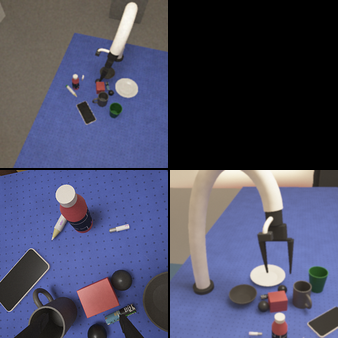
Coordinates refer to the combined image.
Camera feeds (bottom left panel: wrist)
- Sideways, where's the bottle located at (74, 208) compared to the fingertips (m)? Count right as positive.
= -0.020
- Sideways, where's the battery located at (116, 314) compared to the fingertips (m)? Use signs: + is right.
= 0.057
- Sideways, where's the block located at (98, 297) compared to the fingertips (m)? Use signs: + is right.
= 0.019
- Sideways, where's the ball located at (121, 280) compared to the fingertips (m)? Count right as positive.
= 0.064
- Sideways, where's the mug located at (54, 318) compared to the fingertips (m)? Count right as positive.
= -0.077
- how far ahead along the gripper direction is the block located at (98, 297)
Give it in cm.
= 10.5
